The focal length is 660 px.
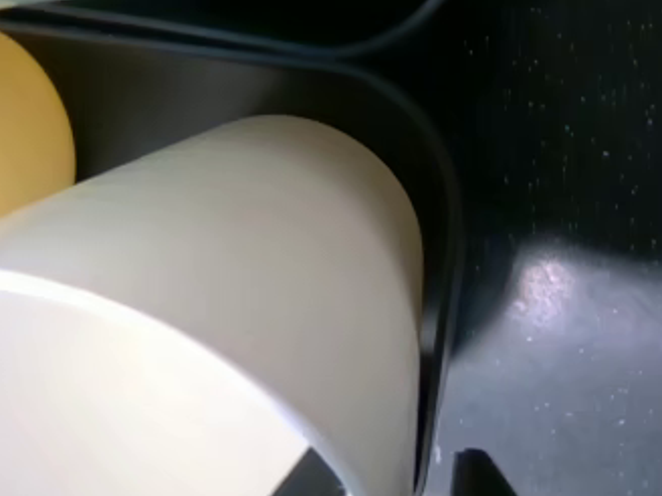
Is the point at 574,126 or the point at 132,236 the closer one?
the point at 132,236

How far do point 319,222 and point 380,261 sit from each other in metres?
0.012

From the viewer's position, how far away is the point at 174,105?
15.8 cm

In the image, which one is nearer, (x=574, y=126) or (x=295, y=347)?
(x=295, y=347)

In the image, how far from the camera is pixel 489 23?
0.124 m

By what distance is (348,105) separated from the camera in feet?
0.463

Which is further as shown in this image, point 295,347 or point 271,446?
point 271,446

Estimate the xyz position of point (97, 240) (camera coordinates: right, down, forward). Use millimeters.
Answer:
(-25, -1, 74)

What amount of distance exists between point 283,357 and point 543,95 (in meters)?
0.083

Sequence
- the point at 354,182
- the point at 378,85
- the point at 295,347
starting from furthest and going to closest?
the point at 378,85, the point at 354,182, the point at 295,347

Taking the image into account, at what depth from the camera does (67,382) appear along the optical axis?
11.5cm

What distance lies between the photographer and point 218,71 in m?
0.150

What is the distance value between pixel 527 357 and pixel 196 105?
95 mm

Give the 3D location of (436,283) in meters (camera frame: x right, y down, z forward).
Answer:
(0.024, 0.008, 0.147)

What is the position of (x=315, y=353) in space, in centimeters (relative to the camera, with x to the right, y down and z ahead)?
(-0.1, 1.2, 7.4)

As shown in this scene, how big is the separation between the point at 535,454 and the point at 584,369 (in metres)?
0.027

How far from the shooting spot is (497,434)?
0.156m

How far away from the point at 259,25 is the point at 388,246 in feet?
0.211

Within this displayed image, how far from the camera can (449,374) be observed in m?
0.155

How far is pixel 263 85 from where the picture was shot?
0.483ft

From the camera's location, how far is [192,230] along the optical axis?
3.12 inches

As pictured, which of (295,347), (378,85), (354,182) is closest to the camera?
(295,347)

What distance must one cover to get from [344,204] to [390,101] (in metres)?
0.042
